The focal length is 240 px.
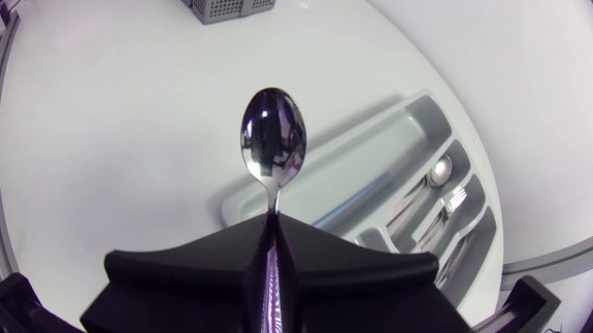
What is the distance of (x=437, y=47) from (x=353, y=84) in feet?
1.175

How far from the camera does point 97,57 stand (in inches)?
8.54

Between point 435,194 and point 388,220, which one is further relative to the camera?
point 435,194

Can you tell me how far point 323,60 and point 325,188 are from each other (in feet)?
0.687

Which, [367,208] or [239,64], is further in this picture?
[239,64]

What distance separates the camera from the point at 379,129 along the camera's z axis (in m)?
0.307

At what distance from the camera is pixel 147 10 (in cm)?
27.3

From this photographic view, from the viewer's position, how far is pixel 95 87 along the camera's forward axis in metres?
0.205

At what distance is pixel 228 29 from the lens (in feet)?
1.006

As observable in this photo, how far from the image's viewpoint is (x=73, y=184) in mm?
165

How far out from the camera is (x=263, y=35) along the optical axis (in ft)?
1.064

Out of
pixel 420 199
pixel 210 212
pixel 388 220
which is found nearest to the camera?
pixel 210 212

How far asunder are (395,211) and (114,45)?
458mm

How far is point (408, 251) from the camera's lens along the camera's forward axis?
225 mm

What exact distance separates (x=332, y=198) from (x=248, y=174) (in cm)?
9.7

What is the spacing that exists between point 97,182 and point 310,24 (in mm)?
418

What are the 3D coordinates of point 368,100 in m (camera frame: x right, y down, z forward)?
(0.114, -0.102, 0.346)

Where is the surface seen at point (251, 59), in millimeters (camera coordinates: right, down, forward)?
(-61, -149, 297)

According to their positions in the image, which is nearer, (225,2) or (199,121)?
(199,121)

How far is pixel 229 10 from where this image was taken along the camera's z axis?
293mm

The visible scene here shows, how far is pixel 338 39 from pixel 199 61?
25.6cm

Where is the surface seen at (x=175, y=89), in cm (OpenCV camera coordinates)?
(-14.4, -9.3, 24.4)

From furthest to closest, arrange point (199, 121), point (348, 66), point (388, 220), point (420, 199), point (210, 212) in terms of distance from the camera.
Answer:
point (348, 66), point (420, 199), point (388, 220), point (199, 121), point (210, 212)
